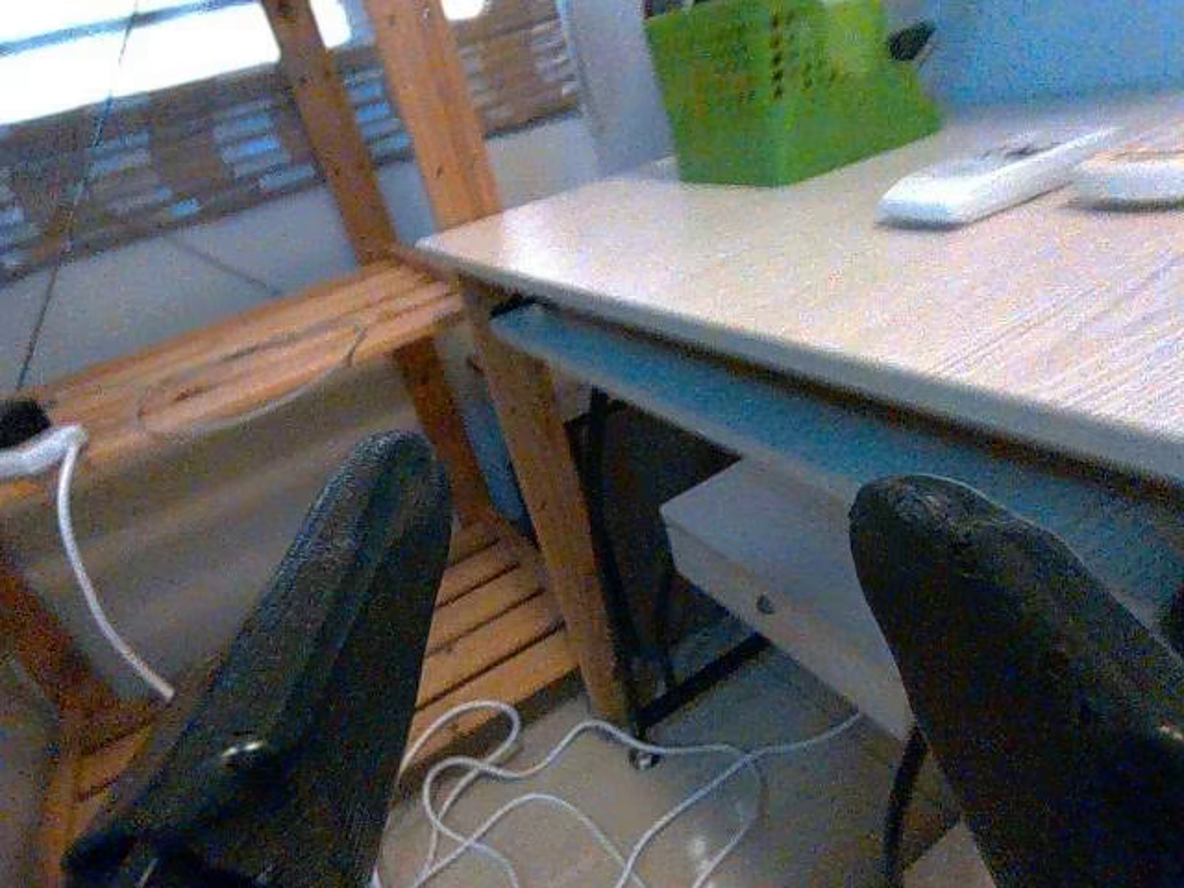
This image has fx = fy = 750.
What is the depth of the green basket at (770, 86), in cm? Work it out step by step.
Physical size ~ 16.3 cm
Endpoints: (666, 114), (890, 55)
Size in pixels = sqrt((890 - 666)**2 + (114 - 55)**2) = 232 px
Distance = focal length * physical size / size in pixels = 750 * 16.3 / 232 = 52.7 cm
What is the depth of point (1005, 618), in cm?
7.0
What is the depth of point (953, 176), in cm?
35.5
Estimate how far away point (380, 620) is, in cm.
7.2
